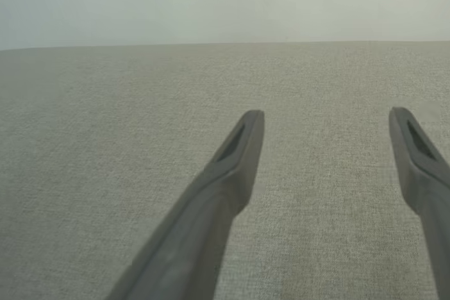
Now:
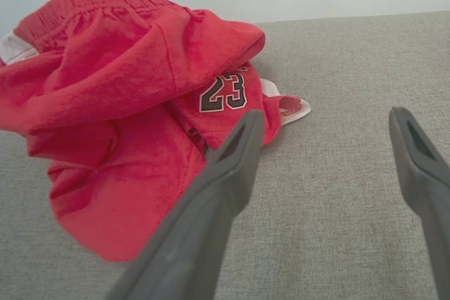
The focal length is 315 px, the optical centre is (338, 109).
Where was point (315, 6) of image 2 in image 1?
[354, 25]
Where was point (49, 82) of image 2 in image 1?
moved
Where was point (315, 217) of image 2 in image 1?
[361, 289]
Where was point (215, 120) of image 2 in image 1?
hidden
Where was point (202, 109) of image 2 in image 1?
hidden
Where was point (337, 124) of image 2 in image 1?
[384, 174]
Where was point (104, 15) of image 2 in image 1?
moved
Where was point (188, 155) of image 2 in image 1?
hidden
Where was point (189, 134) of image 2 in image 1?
hidden
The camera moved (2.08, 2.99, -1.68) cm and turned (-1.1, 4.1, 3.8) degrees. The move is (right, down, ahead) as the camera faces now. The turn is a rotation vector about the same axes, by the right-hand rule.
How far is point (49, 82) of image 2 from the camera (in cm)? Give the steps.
Same point in image 1: it moved, so can't triangulate
Depth ≈ 16.1 cm
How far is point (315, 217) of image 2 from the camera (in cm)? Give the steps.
Same point in image 1: (361, 289)
Lens distortion: small
Without the rotation = (361, 289) rotated by (1.1, -4.1, -3.8) degrees = (350, 279)
Parallax in y = 279 − 217 = 62 px
Pixels from centre = 279 − 109 = 170 px
Depth = (focal length × move down − pixels from centre × move ahead) / parallax = (315 × 2.99 − 170 × (-1.68)) / 62 = (941.85 − (-285.6)) / 62 = 1227.45 / 62 = 19.8 cm
